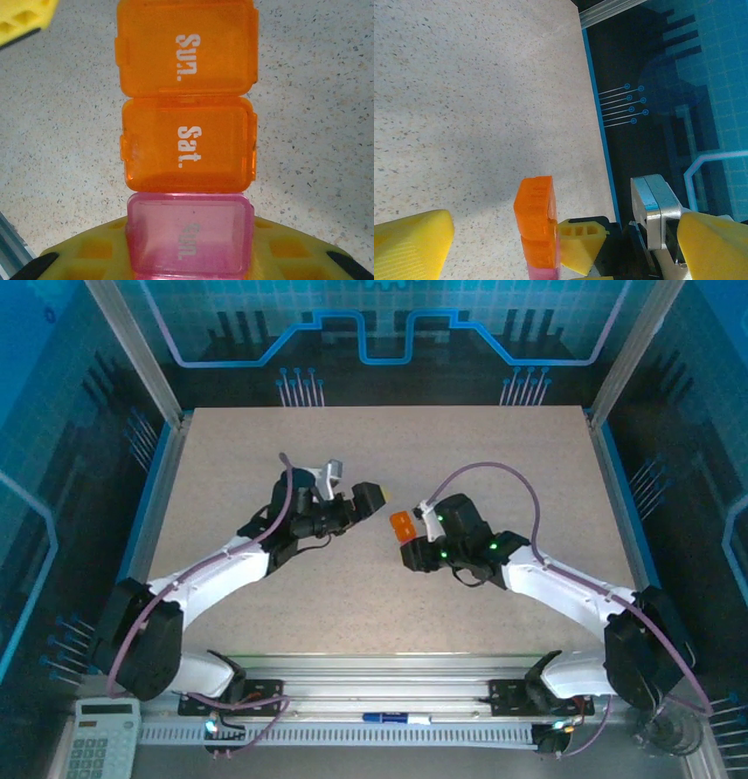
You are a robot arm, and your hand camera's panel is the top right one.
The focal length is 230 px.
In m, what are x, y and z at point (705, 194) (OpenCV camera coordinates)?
(0.389, 0.149, 0.610)

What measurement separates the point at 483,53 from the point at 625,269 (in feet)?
1.08

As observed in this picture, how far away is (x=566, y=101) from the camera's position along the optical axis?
54.0cm

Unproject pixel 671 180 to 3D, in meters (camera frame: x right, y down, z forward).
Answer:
(0.318, 0.116, 0.651)

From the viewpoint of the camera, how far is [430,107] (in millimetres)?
255

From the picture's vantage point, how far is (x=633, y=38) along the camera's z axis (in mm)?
688

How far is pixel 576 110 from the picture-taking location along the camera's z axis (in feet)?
1.89

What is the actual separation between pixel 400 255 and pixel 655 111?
0.69m

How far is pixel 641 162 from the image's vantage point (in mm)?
691

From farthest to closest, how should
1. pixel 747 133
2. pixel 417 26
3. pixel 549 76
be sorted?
1. pixel 747 133
2. pixel 549 76
3. pixel 417 26

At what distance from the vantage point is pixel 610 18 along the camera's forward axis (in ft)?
2.37

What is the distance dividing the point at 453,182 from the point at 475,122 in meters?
0.08

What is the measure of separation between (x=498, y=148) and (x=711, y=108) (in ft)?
1.85

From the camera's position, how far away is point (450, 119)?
274 millimetres

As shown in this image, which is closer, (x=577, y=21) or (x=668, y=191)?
(x=668, y=191)

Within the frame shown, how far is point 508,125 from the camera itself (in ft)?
1.17

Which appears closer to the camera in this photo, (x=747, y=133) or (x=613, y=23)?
(x=747, y=133)

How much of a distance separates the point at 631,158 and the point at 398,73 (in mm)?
624

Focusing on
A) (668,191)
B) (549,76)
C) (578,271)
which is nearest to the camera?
(668,191)

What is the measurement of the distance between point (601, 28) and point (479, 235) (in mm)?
706

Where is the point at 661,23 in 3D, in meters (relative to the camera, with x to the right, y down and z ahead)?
(0.288, -0.334, 0.646)

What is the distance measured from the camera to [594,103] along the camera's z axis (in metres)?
0.69

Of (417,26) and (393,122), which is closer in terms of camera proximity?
(393,122)
